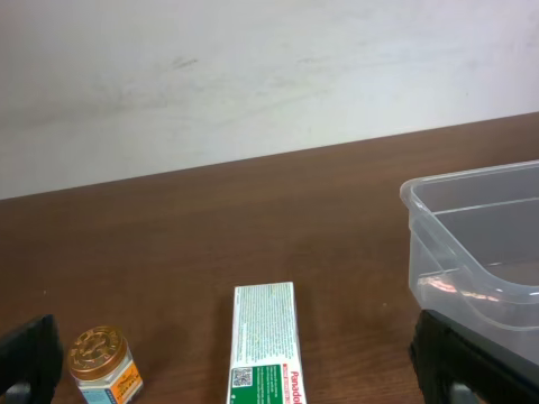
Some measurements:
Estimate the gripper-frame move that brings the fingertips to the small gold-lidded jar. Answer in centimetres. Left by 9.2 centimeters, down by 12.8 centimeters, forward by 9.7 centimeters
Estimate the gripper-frame move that brings the fingertips to the green-and-white box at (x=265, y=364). Answer in centimetres. Right by 1.8 centimeters, down by 13.5 centimeters, forward by 10.3 centimeters
